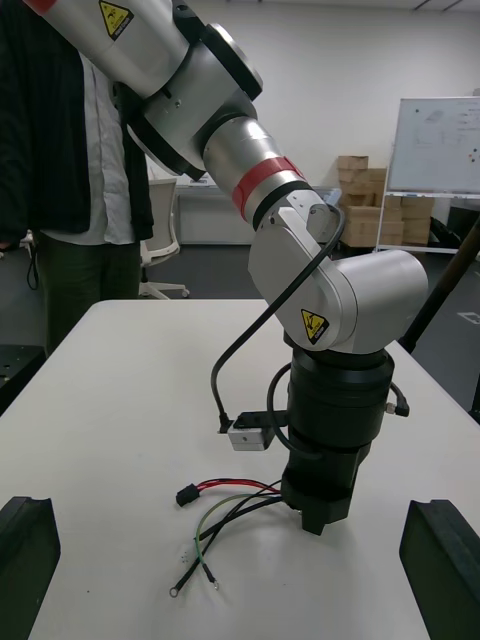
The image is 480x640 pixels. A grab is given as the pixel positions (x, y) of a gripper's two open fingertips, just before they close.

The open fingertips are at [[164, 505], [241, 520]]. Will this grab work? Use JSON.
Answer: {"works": false, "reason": "finger_hits_object"}

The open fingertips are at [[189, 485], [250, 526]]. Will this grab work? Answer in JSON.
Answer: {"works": true}

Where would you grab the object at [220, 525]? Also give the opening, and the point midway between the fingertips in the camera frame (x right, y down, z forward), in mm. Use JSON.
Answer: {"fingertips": [[170, 500], [238, 531]], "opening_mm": 86, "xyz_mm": [-34, 211, 425]}

